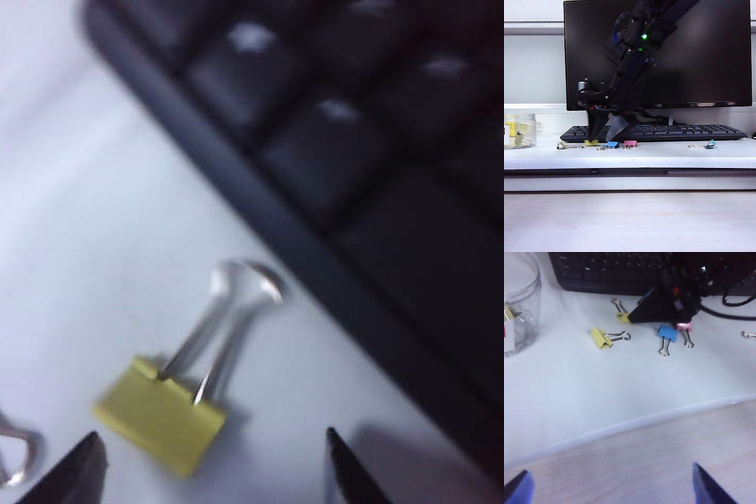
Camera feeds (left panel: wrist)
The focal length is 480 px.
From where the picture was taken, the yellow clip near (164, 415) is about 11 centimetres away.
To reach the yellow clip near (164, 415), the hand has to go left.
